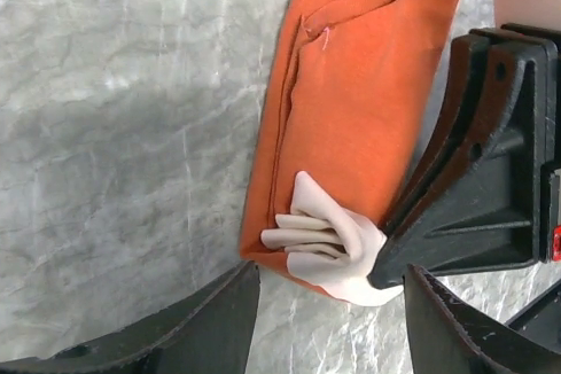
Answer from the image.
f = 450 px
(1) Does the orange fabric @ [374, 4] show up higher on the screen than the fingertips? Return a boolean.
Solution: True
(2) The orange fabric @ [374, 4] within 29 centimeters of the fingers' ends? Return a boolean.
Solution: True
